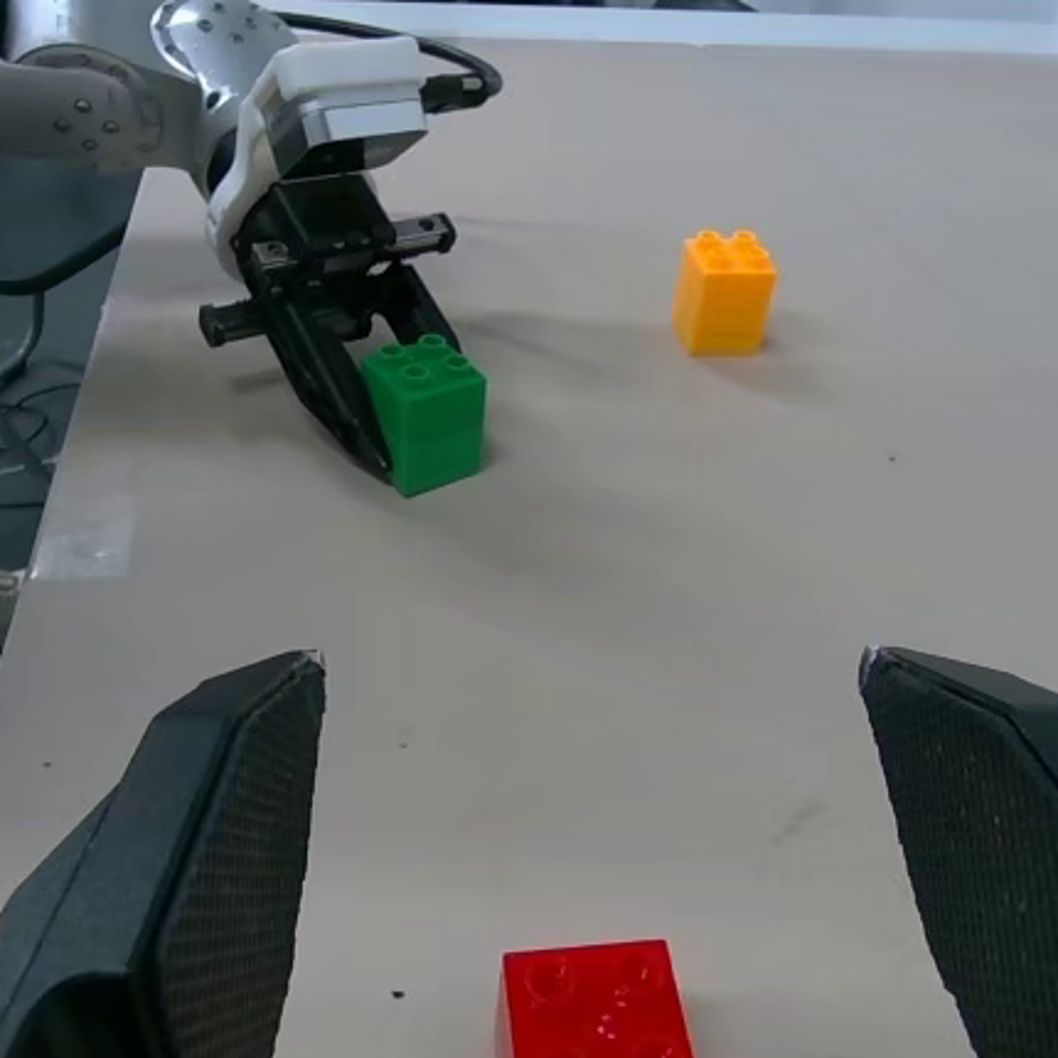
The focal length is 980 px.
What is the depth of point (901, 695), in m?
0.095
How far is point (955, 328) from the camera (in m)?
0.436
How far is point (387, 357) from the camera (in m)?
0.312
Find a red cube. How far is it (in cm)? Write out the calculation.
Location: (599, 1054)
Edges: (500, 1053), (695, 1053)
Size in the image = 695 − 500 = 195 px
Actual size ≈ 3.3 cm
Depth = focal length × actual size ÷ size in the image = 980 × 3.3 ÷ 195 = 16.6 cm
